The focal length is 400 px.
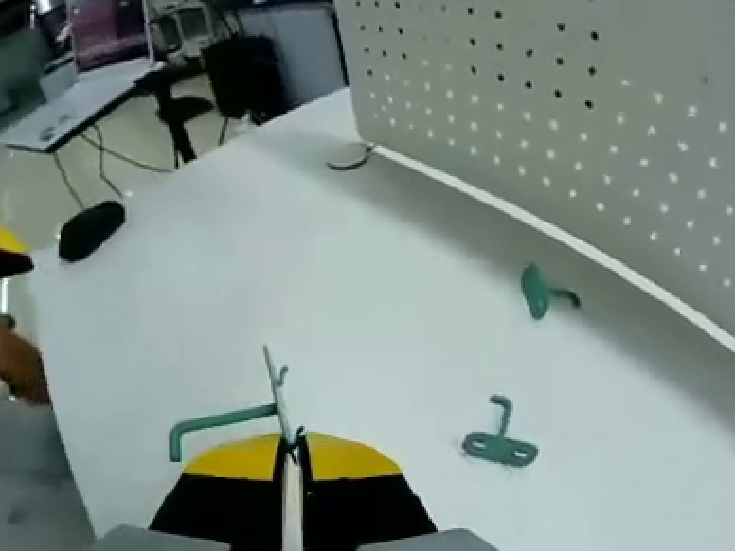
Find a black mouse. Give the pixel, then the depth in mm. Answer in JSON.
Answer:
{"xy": [89, 231], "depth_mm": 378}

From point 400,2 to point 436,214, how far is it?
19.8 centimetres

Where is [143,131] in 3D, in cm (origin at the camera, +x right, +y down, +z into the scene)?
(-179.3, -117.4, 272.7)

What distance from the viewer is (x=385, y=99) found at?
393 millimetres

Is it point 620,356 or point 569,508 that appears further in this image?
point 620,356

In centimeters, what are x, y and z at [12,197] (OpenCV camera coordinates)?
(-295.9, -62.3, 234.1)

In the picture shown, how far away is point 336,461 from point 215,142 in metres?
2.628

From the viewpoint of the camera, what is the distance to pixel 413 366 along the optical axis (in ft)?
0.859

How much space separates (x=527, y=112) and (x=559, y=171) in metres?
0.053

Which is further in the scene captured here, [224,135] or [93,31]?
[224,135]

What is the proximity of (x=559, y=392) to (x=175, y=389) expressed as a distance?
265 mm

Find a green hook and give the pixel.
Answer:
(228,421)

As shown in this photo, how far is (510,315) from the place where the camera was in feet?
0.923

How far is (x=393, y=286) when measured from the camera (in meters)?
0.312

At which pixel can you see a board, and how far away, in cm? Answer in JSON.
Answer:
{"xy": [499, 444], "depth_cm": 20.2}

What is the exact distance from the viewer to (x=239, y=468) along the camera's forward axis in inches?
3.20

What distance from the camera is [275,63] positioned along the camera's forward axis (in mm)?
2276

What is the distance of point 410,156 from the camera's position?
420 millimetres

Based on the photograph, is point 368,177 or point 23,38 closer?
point 368,177

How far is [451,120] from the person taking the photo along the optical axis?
1.144 feet
